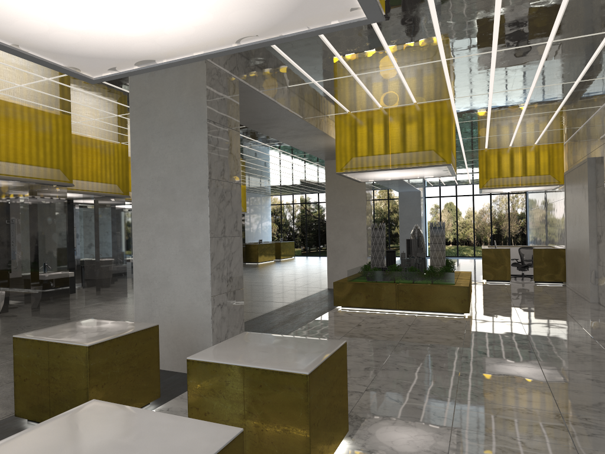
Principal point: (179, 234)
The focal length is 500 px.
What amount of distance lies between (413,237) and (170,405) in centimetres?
1416

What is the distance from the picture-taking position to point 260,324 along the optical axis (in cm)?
1324

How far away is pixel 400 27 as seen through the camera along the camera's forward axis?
8.65 meters

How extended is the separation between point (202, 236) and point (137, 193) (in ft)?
5.14

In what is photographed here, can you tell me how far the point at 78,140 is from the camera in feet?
56.3

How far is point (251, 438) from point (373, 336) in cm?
766

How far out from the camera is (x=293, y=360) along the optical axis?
16.5ft

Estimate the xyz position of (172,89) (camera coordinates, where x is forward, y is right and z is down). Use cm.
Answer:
(887, -12, -255)

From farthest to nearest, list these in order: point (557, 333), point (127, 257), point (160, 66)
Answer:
point (127, 257) → point (557, 333) → point (160, 66)

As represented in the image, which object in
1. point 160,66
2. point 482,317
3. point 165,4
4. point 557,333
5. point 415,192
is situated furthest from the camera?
point 415,192

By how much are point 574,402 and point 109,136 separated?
1457 centimetres

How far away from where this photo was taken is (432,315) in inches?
557

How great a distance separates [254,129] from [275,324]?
18.0 feet

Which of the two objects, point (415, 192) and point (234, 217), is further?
point (415, 192)

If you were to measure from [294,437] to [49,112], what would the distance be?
11.6 metres

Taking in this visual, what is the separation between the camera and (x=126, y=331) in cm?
667

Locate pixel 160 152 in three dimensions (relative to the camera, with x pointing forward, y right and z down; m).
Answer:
(9.01, -0.34, -1.47)

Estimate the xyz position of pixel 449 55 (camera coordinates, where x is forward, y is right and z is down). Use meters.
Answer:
(10.13, 5.42, -3.59)

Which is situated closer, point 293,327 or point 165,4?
point 165,4

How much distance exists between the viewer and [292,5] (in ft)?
12.5

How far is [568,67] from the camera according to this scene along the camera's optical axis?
1100 cm

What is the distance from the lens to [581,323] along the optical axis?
41.1 feet

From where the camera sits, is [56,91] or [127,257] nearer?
[56,91]
